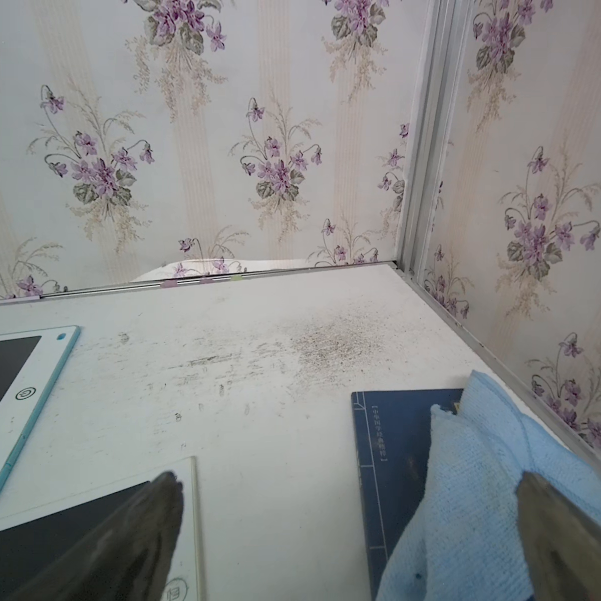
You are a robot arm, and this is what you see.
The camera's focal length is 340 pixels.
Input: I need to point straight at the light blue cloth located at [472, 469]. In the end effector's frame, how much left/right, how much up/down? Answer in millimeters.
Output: 73 to the right, 76 down
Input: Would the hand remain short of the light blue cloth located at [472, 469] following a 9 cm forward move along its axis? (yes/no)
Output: No.
